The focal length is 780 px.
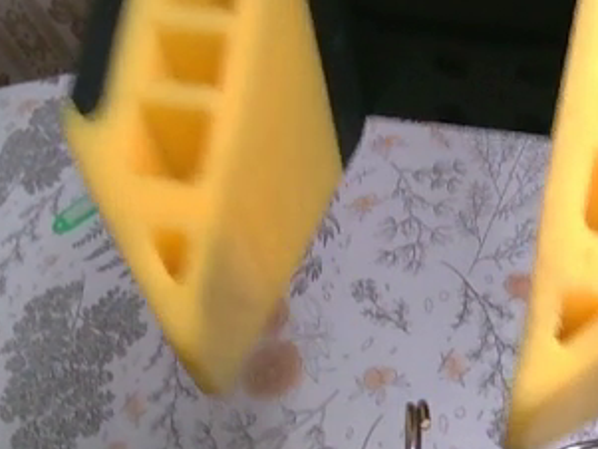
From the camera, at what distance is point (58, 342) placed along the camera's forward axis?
554mm

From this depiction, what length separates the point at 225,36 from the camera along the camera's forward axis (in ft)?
0.337

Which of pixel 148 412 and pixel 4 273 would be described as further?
pixel 4 273

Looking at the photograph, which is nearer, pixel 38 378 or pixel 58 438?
pixel 58 438

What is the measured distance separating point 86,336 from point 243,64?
0.480 m

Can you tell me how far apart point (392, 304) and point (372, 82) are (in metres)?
0.348

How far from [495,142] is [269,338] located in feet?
0.700

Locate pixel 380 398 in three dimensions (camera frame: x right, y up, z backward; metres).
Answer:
(0.048, -0.102, -0.452)

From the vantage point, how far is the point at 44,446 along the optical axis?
1.652 feet

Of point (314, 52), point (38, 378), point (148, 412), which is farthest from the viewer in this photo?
point (38, 378)

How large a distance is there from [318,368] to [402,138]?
195mm

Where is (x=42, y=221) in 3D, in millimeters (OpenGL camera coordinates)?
(-201, 3, -639)

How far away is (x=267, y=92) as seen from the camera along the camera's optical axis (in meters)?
0.108

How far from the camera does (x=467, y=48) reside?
140 mm

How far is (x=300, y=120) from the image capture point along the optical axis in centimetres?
12.2

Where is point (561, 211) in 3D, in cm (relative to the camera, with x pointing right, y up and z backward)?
(2.9, 0.1, -8.4)

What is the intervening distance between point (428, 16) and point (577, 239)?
0.069 meters

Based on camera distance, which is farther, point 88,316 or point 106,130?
point 88,316

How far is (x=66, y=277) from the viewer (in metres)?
0.592

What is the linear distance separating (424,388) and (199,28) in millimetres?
375

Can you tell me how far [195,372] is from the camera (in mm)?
96

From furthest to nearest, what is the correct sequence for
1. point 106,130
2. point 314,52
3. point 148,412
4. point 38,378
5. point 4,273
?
point 4,273 → point 38,378 → point 148,412 → point 314,52 → point 106,130

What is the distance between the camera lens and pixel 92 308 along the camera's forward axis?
1.851 ft
